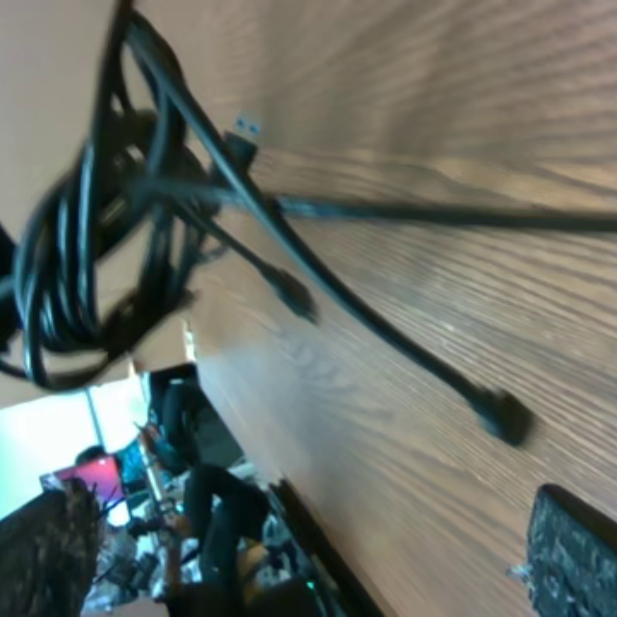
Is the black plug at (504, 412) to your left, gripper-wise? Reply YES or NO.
NO
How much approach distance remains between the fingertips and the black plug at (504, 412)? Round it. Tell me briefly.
Around 6 inches forward.
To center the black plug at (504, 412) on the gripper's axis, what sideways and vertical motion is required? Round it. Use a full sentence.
It's 3 inches right and 3 inches down in the gripper's frame.
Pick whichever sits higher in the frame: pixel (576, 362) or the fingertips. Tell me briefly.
In the frame, pixel (576, 362) appears higher than the fingertips.
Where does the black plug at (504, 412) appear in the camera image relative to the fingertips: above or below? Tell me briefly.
The black plug at (504, 412) appears above the fingertips in the camera image.
